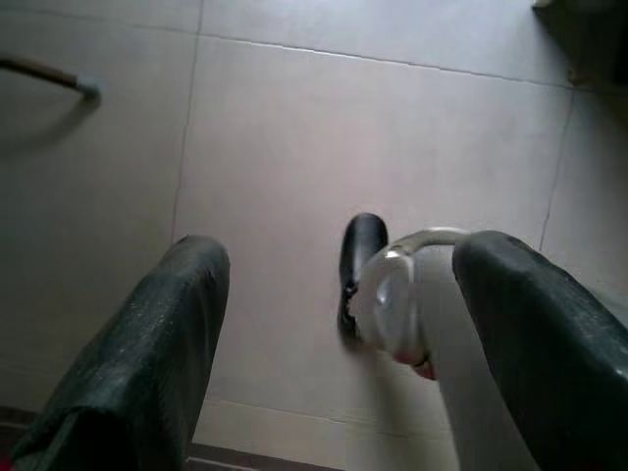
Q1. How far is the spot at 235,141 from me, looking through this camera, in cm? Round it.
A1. 65 centimetres.

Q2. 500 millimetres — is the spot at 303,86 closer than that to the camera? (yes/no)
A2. No.

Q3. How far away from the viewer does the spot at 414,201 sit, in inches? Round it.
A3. 25 inches.

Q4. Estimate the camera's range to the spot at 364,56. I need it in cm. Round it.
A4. 62 centimetres.

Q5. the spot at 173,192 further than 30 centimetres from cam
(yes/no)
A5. Yes.

